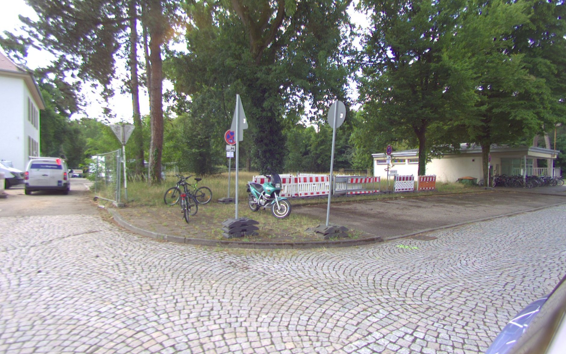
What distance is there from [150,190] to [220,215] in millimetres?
5461

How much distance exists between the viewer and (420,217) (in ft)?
34.0

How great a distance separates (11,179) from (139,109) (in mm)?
8695

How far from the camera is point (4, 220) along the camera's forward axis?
793cm

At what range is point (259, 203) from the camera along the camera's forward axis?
31.5 feet

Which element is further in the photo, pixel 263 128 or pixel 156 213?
pixel 263 128

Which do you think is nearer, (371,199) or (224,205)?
(224,205)

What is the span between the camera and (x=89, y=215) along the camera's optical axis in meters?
9.35

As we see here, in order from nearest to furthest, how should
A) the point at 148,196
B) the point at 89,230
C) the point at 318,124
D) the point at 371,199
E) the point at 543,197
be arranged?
the point at 89,230
the point at 148,196
the point at 371,199
the point at 543,197
the point at 318,124

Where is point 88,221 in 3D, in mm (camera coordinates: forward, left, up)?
(8368, 5502, -1217)

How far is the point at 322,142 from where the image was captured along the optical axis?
65.9m

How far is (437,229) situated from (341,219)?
9.02 ft

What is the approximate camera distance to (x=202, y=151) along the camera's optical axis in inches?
1143

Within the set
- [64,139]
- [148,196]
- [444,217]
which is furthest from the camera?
[64,139]

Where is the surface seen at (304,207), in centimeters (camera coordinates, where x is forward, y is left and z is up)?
(1247, -90, -120)

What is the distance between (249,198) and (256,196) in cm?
54

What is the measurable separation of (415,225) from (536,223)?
13.5ft

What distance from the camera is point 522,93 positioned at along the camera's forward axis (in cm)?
2642

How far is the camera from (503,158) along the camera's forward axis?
1345 inches

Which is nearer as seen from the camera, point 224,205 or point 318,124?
point 224,205

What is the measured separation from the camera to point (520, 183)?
28720 mm

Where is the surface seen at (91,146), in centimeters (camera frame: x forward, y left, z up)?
(1697, 1099, 170)

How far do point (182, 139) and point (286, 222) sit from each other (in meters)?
23.9
